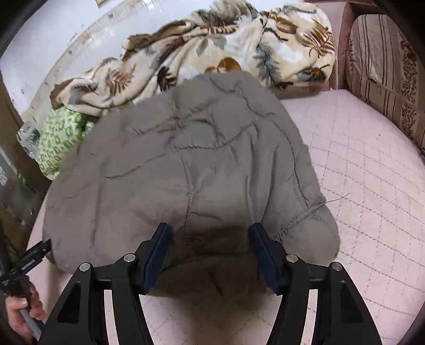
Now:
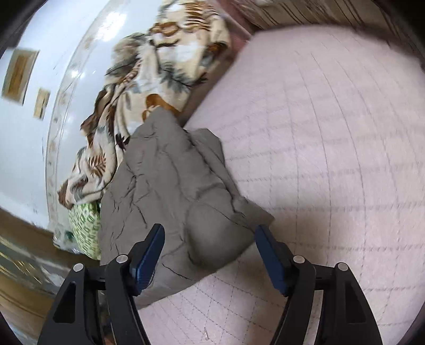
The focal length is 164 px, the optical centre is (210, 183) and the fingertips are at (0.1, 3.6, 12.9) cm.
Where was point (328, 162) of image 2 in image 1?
[381, 232]
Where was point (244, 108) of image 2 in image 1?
[324, 141]
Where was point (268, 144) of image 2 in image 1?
[341, 187]
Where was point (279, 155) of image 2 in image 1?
[347, 202]
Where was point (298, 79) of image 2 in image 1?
[376, 155]
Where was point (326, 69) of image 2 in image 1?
[395, 164]
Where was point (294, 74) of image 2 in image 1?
[373, 148]
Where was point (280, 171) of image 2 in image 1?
[346, 216]
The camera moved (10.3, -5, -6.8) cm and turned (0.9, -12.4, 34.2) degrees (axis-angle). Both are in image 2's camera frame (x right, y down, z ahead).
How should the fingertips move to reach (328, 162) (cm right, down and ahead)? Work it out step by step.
Match in image 1: (381, 232)
Lens distortion: too large to triangulate
Depth ≈ 12.3 cm
Right of the camera ≈ 11.1 cm
Down from the camera ≈ -1.9 cm
Offset = (right, down, depth) - fingertips = (11.1, -1.9, 12.3) - (0.1, 3.6, 12.9) = (11.0, -5.5, -0.6) cm
Between the fingers? no
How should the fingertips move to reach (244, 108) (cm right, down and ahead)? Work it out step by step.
Match in image 1: (324, 141)
Lens distortion: too large to triangulate
Depth ≈ 25.0 cm
Right of the camera ≈ 5.8 cm
Down from the camera ≈ -12.5 cm
Offset = (right, down, depth) - fingertips = (5.8, -12.5, 25.0) - (0.1, 3.6, 12.9) = (5.7, -16.1, 12.1) cm
Between the fingers? no
